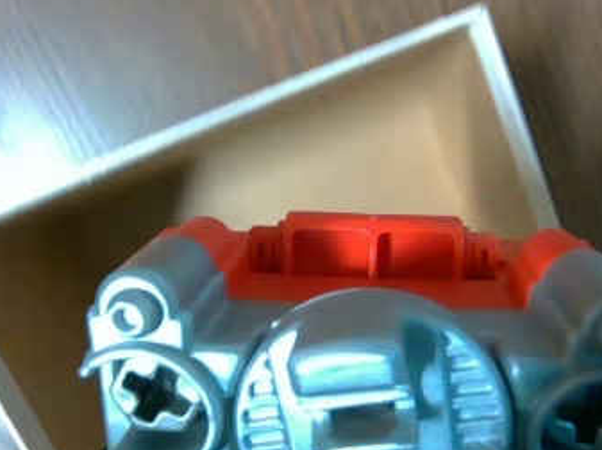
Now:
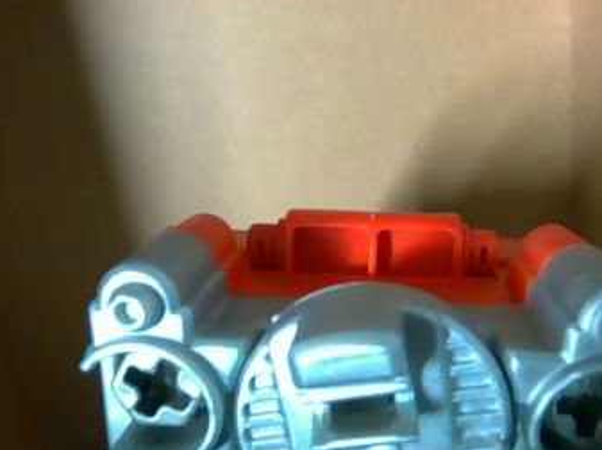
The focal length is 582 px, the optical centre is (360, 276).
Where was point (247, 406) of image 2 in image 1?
moved
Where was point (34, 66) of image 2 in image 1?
hidden
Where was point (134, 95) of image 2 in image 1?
hidden
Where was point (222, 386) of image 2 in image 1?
moved
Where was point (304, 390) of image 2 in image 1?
moved
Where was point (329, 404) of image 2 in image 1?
moved
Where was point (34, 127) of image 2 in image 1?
hidden
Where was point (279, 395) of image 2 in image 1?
moved
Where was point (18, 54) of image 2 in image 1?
hidden
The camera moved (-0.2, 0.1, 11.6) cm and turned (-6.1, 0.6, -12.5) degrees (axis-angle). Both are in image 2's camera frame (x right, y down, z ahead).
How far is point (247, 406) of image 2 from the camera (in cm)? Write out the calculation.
In image 1: it moved, so can't triangulate
Depth by eye ≈ 6.8 cm
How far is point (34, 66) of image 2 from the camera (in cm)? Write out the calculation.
In image 1: hidden, so can't triangulate
Depth by eye ≈ 15.5 cm
